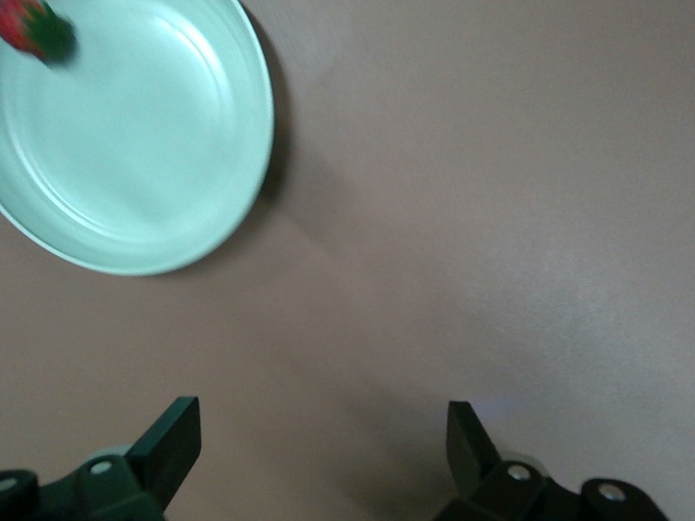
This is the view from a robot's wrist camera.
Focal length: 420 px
1. Of the two sideways gaps around the small red strawberry at pixel x=29, y=26, is the gap to the left border the larger one?
[a] yes
[b] no
[b] no
2. Stitching this image onto the left end of a panorama, would the small red strawberry at pixel x=29, y=26 sit nearer the stitch line than the far edge?
[a] no
[b] yes
[a] no
3. If the plate at pixel x=136, y=143 had to be moved to sit on the centre marker, should it go right or left?
[a] right
[b] left
[a] right
